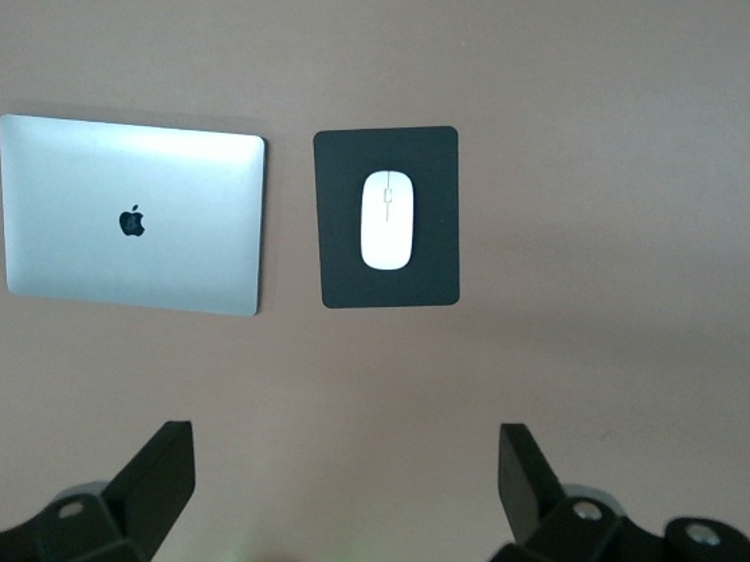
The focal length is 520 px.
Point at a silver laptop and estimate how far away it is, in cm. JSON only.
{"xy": [140, 215], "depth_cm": 60.2}
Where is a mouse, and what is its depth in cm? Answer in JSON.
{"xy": [388, 191], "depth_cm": 58.3}
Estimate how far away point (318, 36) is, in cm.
57.2
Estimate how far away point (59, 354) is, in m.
0.644
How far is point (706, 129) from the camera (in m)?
0.584
